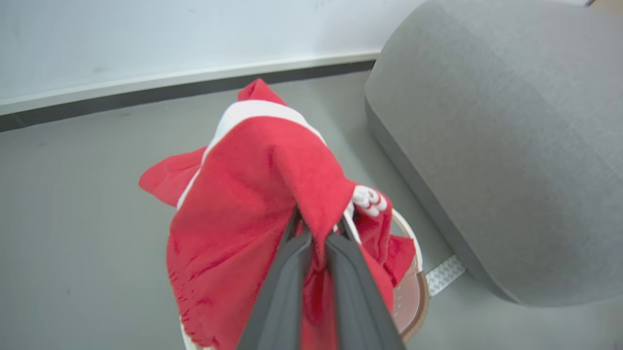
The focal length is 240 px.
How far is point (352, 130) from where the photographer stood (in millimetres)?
652

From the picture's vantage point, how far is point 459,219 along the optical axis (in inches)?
15.73

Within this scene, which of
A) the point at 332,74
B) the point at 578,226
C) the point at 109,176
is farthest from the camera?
the point at 332,74

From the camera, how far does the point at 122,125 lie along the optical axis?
52.3 centimetres

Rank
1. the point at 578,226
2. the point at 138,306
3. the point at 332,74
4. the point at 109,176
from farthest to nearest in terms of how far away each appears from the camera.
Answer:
the point at 332,74 → the point at 109,176 → the point at 138,306 → the point at 578,226

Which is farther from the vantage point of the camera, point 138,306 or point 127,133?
point 127,133

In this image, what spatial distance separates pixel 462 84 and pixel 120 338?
25.24 inches

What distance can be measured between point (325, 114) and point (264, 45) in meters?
0.228

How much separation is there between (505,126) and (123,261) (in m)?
0.629

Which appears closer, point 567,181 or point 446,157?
point 567,181

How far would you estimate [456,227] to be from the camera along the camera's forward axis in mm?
409

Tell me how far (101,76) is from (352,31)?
0.603 m

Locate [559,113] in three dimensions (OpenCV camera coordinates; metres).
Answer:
(0.316, -0.092, 0.289)

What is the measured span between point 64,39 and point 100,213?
306mm

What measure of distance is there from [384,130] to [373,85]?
0.309 ft

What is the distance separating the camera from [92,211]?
424 millimetres

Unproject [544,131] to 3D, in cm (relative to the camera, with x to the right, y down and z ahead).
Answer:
(29.6, -6.8, 29.2)

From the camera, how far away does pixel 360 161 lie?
0.607 m

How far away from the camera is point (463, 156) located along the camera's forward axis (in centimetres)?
36.7

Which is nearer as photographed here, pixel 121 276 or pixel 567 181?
pixel 567 181

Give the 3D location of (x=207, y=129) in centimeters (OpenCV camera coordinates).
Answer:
(-24.6, -13.2, 55.3)

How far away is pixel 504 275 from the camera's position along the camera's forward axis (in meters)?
0.360

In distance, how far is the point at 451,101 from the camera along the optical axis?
0.362m
